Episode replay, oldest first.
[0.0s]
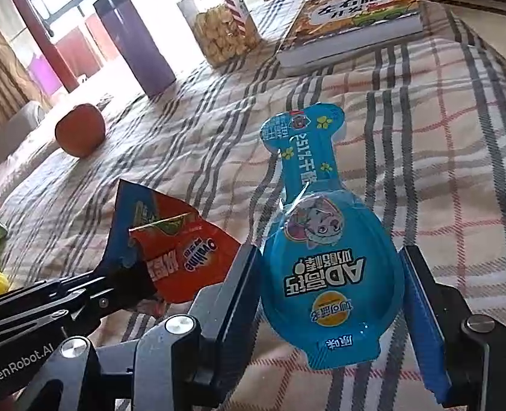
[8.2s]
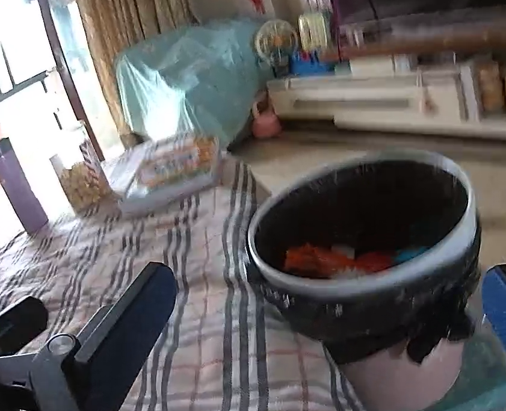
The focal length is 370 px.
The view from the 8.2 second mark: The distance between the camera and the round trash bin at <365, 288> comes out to 0.230m.
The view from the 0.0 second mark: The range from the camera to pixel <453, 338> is 0.070m.
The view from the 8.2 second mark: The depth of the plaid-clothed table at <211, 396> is 0.230m.
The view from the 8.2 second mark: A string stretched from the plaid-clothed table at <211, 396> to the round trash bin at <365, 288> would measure 0.129m.
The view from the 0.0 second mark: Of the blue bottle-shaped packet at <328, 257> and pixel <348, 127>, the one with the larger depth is pixel <348, 127>.
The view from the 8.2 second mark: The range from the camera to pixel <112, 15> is 2.373m.
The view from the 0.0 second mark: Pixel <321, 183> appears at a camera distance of 0.130m.
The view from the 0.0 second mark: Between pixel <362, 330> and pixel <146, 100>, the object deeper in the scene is pixel <146, 100>.
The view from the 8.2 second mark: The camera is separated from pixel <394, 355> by 0.275m.
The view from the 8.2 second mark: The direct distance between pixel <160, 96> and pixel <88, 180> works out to 1.576m.
